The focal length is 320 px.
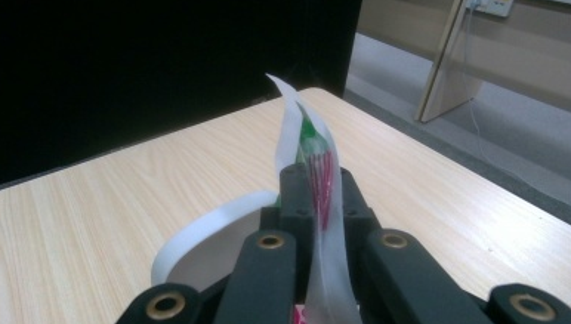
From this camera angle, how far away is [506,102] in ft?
6.631

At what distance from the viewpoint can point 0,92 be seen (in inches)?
25.57

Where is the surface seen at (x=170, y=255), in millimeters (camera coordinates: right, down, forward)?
(-44, 36, 123)

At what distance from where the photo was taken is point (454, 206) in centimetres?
39.7

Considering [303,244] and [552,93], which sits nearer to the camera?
[303,244]

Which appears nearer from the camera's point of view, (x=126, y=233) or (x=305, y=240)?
(x=305, y=240)

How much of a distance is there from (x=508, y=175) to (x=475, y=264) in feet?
4.659

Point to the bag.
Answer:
[317, 173]

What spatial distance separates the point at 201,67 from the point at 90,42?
291mm

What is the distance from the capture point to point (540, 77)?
132.4cm

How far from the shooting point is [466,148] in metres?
1.631

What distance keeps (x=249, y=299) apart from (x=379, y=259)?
0.087 feet

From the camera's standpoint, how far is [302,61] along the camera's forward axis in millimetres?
1228

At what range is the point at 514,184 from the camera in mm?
1441

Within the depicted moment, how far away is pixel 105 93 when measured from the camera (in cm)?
78.0

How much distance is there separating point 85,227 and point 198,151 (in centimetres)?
16.9

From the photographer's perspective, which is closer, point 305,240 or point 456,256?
point 305,240

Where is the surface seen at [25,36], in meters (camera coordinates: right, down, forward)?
(-0.514, -0.249, 0.630)
